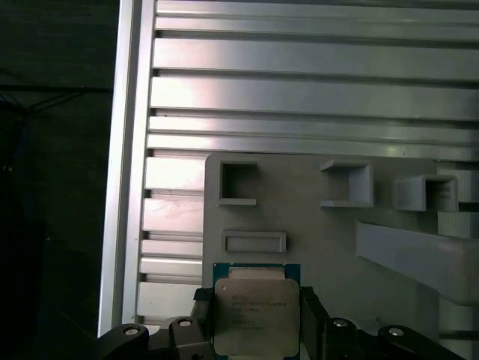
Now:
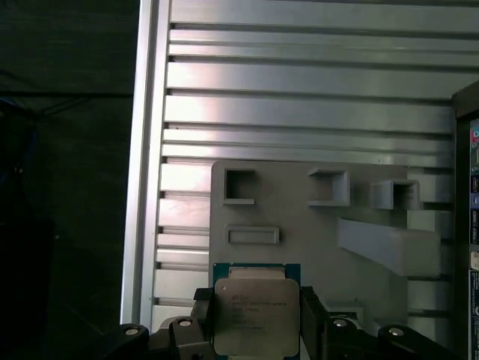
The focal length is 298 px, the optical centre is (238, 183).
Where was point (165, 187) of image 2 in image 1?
[151, 185]
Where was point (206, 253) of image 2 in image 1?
[199, 262]
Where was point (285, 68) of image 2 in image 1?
[292, 45]
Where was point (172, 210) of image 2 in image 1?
[159, 212]
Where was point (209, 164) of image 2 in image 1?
[203, 158]
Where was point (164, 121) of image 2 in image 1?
[150, 108]
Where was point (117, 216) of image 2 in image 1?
hidden
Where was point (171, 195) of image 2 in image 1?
[157, 194]
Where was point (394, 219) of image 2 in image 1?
[422, 223]
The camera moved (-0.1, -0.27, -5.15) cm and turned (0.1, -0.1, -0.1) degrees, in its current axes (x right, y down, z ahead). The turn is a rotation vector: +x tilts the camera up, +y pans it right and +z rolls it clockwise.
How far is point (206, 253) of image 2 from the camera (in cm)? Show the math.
In image 1: (199, 262)
Lens distortion: small
Corrected for the turn = (199, 262) rotated by (-0.1, 0.1, 0.1) degrees = (199, 262)
Parallax in y = 262 - 253 = 9 px, too small to triangulate
Depth by eye ~ 33.2 cm
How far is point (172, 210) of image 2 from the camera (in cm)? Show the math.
In image 1: (159, 212)
Lens distortion: small
Corrected for the turn = (159, 212) rotated by (-0.1, 0.1, 0.1) degrees = (159, 212)
Parallax in x = 159 - 172 = -13 px
Pixels from centre = 159 - 238 = -79 px
Depth = (focal length * move right - pixels from centre * move ahead) / parallax = (298 * (-0.1) - (-79) * (-5.15)) / (-13) = (-29.8 - 406.85) / (-13) = -436.65 / (-13) = 33.6 cm
